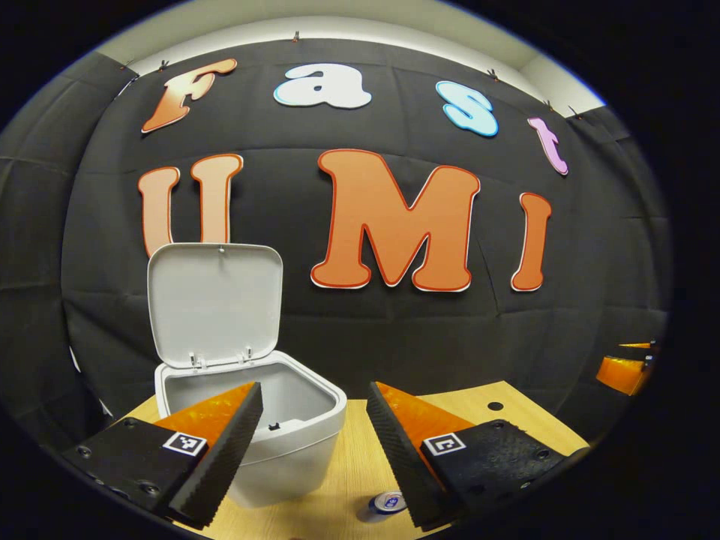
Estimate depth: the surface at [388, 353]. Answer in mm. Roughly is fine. about 558 mm
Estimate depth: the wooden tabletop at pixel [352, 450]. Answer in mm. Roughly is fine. about 404 mm
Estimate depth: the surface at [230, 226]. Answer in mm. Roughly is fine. about 453 mm
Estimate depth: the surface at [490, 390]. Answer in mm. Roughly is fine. about 638 mm
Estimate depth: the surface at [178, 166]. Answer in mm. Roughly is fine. about 415 mm
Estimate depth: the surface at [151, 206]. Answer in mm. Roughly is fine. about 419 mm
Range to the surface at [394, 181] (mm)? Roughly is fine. about 476 mm
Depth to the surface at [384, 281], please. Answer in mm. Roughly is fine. about 511 mm
